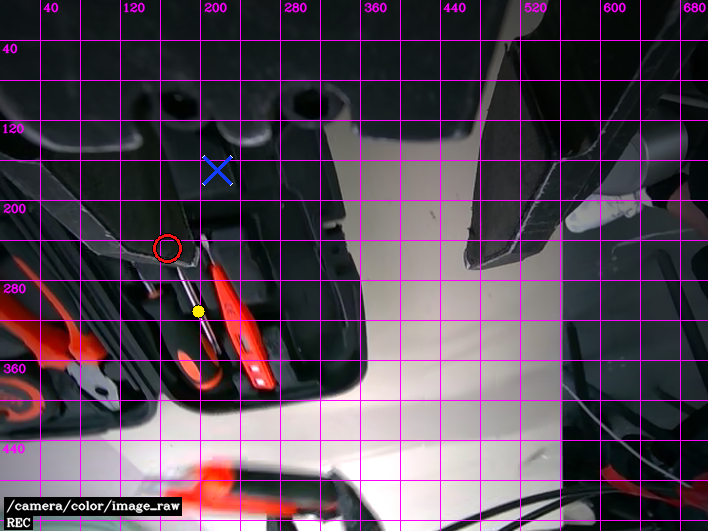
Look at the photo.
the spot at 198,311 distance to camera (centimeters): 26.3
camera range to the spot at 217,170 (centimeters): 20.9
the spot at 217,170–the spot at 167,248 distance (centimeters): 12.9
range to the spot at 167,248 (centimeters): 9.0
